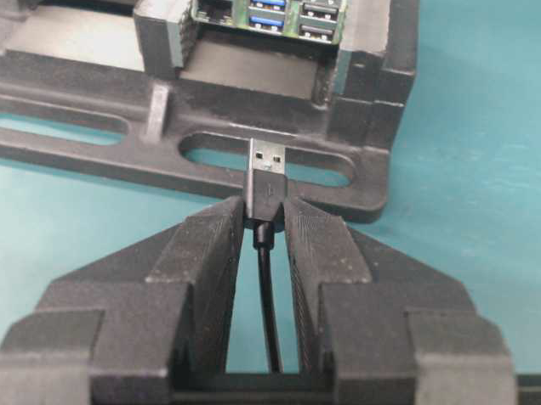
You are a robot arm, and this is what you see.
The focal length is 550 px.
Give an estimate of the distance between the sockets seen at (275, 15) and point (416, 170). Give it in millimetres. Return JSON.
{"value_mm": 95}
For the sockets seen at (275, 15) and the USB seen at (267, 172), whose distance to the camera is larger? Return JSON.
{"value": "sockets"}
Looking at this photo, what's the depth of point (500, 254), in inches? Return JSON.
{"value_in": 8.9}
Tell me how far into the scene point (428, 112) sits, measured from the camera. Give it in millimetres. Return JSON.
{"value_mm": 274}
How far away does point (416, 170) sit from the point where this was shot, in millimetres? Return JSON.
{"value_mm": 251}
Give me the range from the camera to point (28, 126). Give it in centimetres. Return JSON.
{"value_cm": 24.1}
